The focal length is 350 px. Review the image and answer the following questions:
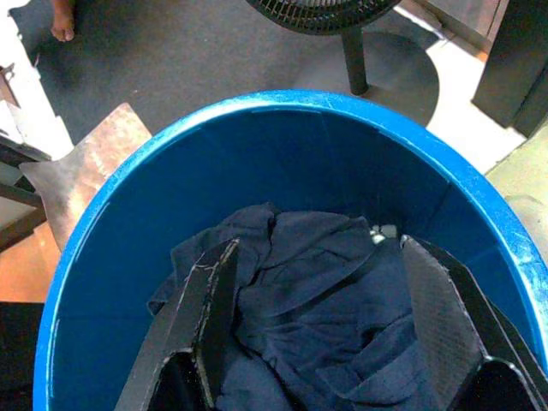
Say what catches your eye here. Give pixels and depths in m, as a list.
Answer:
- dark blue clothes (313, 318): 0.327 m

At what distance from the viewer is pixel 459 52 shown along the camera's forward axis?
79.5 centimetres

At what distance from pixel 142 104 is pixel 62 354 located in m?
0.914

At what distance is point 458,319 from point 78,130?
120.8cm

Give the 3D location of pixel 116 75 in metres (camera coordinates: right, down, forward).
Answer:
(-0.502, -0.403, 1.081)

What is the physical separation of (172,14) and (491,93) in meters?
0.924

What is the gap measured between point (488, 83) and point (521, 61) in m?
0.113

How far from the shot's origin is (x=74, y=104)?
110.3 centimetres

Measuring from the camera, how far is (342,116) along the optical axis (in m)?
0.196

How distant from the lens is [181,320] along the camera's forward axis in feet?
0.247

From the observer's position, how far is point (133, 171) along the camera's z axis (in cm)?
24.9

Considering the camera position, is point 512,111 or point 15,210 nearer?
point 512,111

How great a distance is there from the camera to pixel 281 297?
340 millimetres

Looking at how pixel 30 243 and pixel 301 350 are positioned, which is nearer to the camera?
pixel 301 350

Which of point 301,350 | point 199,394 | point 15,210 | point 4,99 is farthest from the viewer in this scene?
point 4,99

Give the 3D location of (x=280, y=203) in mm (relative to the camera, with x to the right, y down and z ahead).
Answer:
(2, -2, 352)

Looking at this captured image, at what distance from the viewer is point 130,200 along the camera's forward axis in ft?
0.862

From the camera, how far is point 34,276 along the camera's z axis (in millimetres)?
981
